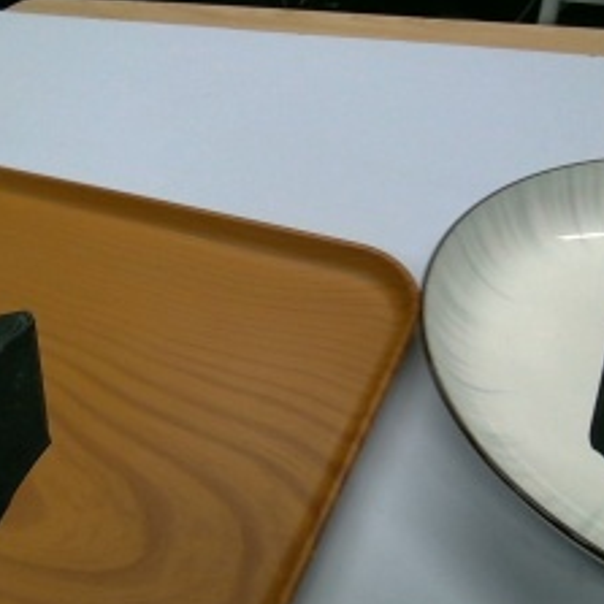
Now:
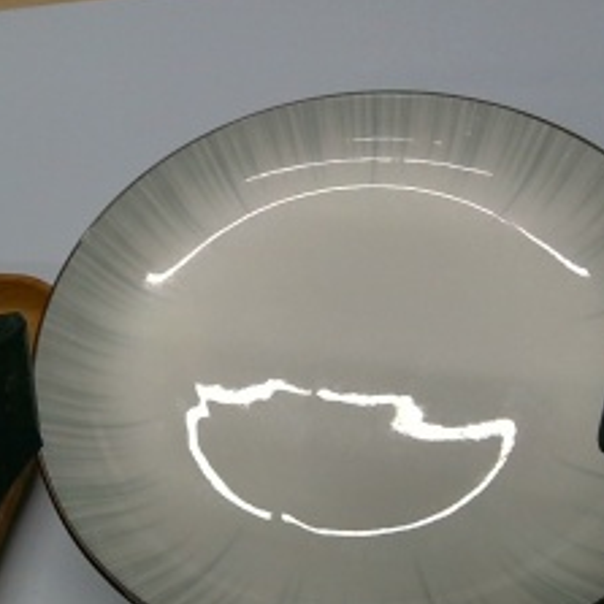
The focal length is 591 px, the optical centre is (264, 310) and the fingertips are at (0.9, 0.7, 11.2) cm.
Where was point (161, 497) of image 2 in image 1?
[530, 454]
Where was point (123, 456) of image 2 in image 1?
[482, 413]
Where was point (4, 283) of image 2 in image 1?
[349, 249]
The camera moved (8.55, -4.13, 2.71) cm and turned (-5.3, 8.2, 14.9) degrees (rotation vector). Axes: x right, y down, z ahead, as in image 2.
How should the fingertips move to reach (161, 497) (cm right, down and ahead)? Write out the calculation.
Match in image 1: (530, 454)
Lens distortion: small
Without the rotation = (530, 454) rotated by (5.3, -8.2, -14.9) degrees = (451, 334)
Shift in x = 451 - 161 = 290 px
Pixels from centre = 451 - 264 = 187 px
Depth = (focal length * move right - pixels from centre * move ahead) / shift = (591 * 8.55 - 187 * 2.71) / 290 = (5053.05 - 506.77) / 290 = 4546.28 / 290 = 15.7 cm
Right of the camera = (x - centre x) * depth / focal length = (161 - 264) * 15.7 / 591 = -2.7 cm
Down from the camera = (y - centre y) * depth / focal length = (497 - 310) * 15.7 / 591 = 5.0 cm
From the fingertips = (right, down, depth) - fingertips = (-2.7, 5.0, 15.7) - (0.9, 0.7, 11.2) = (-3.6, 4.3, 4.5) cm
Is that point where the fingertips would close? no
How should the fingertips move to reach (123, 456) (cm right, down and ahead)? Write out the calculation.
Match in image 1: (482, 413)
Lens distortion: small
Without the rotation = (482, 413) rotated by (5.3, -8.2, -14.9) degrees = (401, 309)
Shift in x = 401 - 123 = 278 px
Pixels from centre = 401 - 264 = 137 px
Depth = (focal length * move right - pixels from centre * move ahead) / shift = (591 * 8.55 - 137 * 2.71) / 278 = (5053.05 - 371.27) / 278 = 4681.78 / 278 = 16.8 cm
Right of the camera = (x - centre x) * depth / focal length = (123 - 264) * 16.8 / 591 = -4.0 cm
Down from the camera = (y - centre y) * depth / focal length = (456 - 310) * 16.8 / 591 = 4.2 cm
From the fingertips = (right, down, depth) - fingertips = (-4.0, 4.2, 16.8) - (0.9, 0.7, 11.2) = (-4.9, 3.5, 5.6) cm
Is that point where the fingertips would close? no
